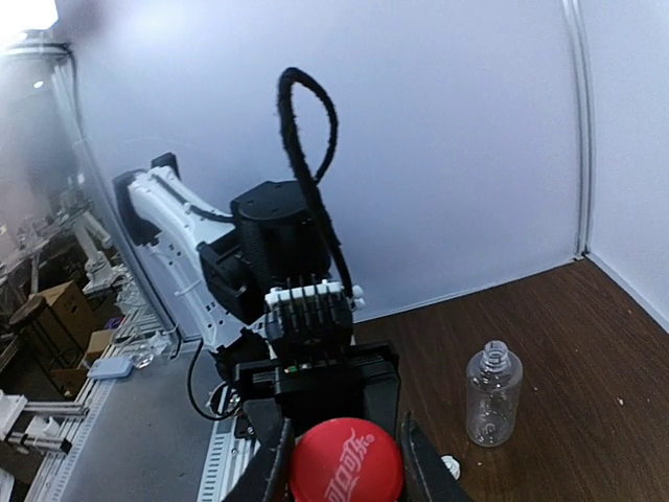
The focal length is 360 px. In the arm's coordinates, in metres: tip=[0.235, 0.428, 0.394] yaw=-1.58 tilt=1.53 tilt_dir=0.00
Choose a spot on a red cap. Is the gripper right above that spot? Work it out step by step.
Red cap: at (347, 460)
Spot straight below the gripper: (345, 438)
Offset right in the image ≈ 0.002 m
Offset up in the image ≈ -0.012 m
Image right, in the arm's axes = (cos(yaw), sin(yaw)) = (cos(-1.58), sin(-1.58)) = (-0.009, -1.000)
Image up, in the arm's axes = (-sin(yaw), cos(yaw)) = (1.000, -0.009)
Move = offset right × image right + offset up × image up = 0.002 × (-0.009, -1.000) + (-0.012) × (1.000, -0.009) = (-0.012, -0.002) m
Target = tip + move = (0.235, 0.428) + (-0.012, -0.002) = (0.223, 0.426) m
Length of the move = √((-0.012)² + (-0.002)²) = 0.012 m
Lined up (within 0.02 m)? 0.012 < 0.02, so yes
